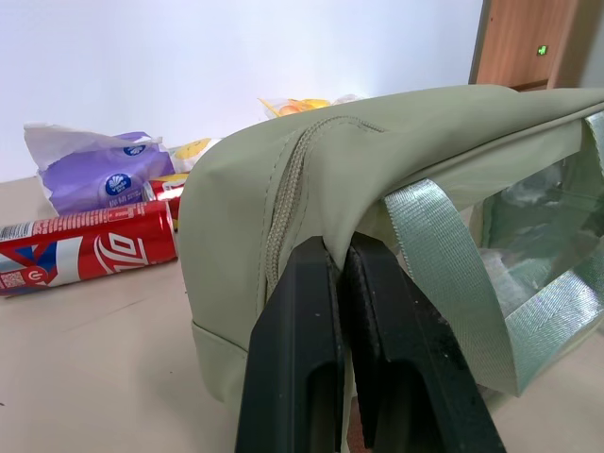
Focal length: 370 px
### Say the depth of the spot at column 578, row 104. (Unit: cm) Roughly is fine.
Approximately 14 centimeters.

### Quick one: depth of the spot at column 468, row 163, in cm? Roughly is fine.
That's 12 centimeters.

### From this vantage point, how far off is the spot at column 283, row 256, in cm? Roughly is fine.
It's about 11 centimeters away.

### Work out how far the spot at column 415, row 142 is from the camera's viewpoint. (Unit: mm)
Roughly 104 millimeters.

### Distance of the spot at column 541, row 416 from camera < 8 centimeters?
Nope

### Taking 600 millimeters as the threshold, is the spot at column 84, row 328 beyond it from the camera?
Nope

